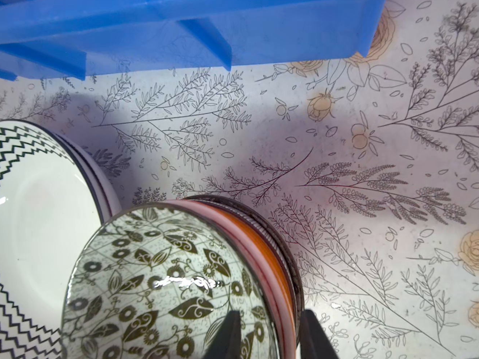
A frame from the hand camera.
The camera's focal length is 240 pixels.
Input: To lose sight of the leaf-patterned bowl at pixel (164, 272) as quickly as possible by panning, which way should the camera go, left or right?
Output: Right.
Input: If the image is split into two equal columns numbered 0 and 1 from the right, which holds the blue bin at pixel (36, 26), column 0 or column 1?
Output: Column 1.
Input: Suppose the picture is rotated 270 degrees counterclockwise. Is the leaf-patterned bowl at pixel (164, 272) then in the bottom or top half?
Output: Top.
